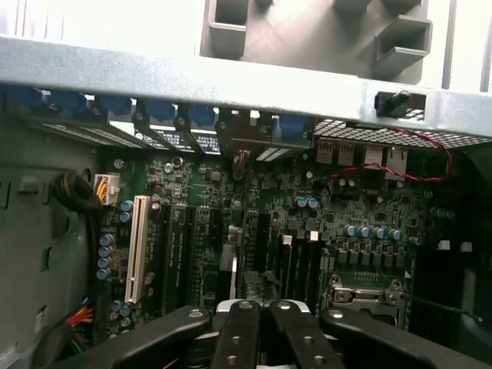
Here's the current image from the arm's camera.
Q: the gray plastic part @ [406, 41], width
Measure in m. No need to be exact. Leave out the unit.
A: 0.05
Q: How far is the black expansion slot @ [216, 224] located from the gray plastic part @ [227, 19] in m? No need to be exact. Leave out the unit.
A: 0.18
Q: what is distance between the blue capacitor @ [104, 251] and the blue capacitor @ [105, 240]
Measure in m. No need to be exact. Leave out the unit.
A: 0.01
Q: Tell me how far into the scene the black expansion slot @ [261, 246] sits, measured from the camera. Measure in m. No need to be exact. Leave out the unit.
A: 0.26
